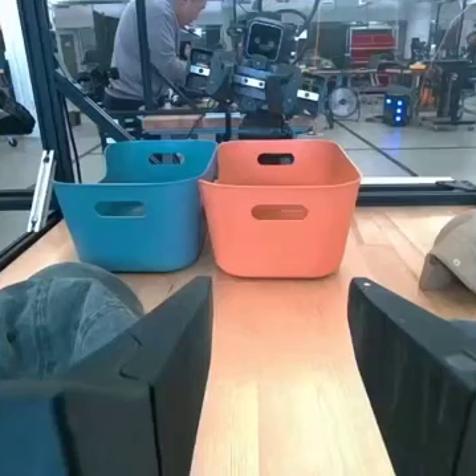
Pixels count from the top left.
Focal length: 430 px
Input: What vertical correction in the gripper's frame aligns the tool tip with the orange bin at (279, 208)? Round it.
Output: 8 cm down
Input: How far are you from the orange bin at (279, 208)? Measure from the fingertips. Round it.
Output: about 35 cm
